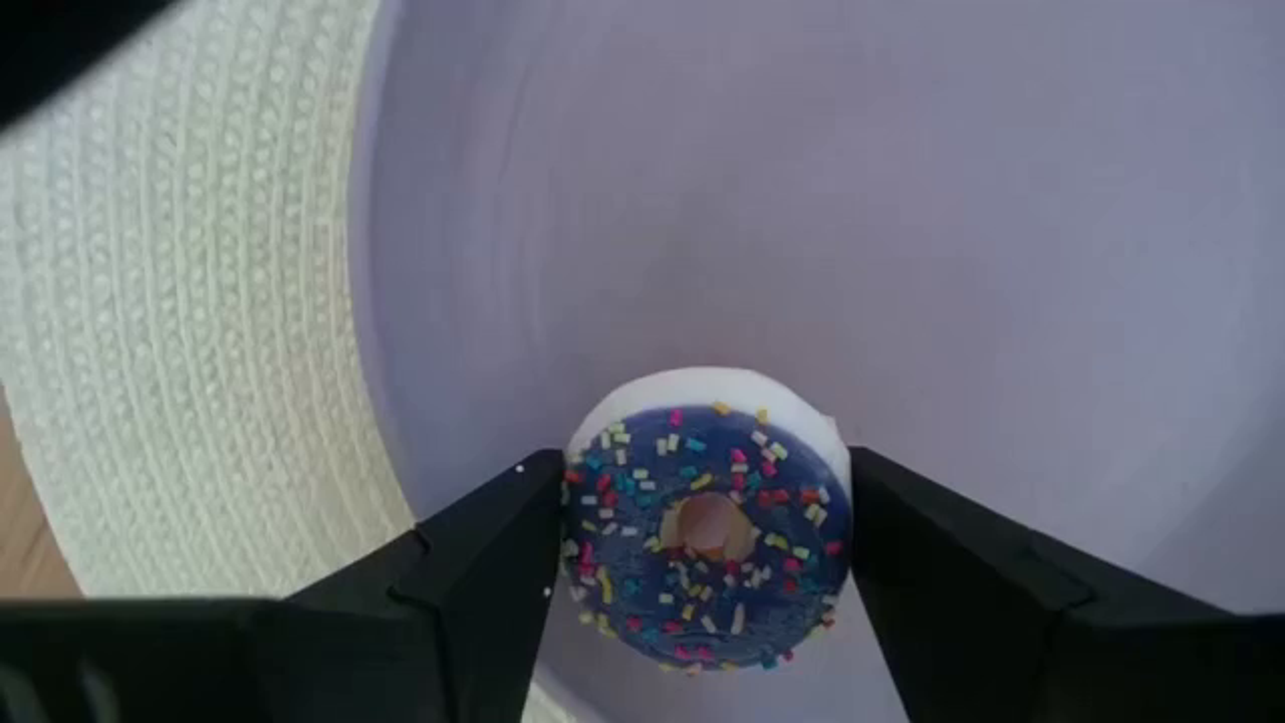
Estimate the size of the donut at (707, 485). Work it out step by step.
Physical size ≈ 4.5 cm
Edge pixels: (705, 368), (705, 669)
Size in pixels = 669 - 368 = 301 px
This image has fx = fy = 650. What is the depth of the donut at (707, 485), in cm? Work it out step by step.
Depth = focal length × physical size / size in pixels = 650 × 4.5 / 301 = 9.7 cm
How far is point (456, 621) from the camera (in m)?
0.06
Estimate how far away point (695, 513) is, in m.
0.10
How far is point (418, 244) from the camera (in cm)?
9.4
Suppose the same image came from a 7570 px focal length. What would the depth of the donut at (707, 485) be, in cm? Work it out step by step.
Depth = focal length × physical size / size in pixels = 7570 × 4.5 / 301 = 113.2 cm
